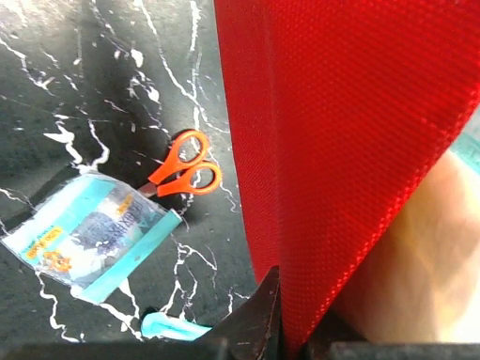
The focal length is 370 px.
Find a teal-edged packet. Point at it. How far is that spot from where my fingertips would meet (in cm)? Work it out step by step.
Where the fingertips would meet: at (288, 275), depth ≈ 14.9 cm
Teal-edged packet: at (91, 232), depth ≈ 21.7 cm
Forward = object depth - fingertip depth = 21.7 - 14.9 = 6.8 cm
Right of the fingertips ≈ -11.8 cm
Down from the fingertips ≈ -1.6 cm
Straight-line distance = √(forward² + right² + down²) = √(6.8² + (-11.8)² + (-1.6)²) = 13.7 cm
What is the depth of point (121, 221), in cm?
22.6
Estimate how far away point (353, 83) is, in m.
0.07
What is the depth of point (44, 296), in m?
0.23
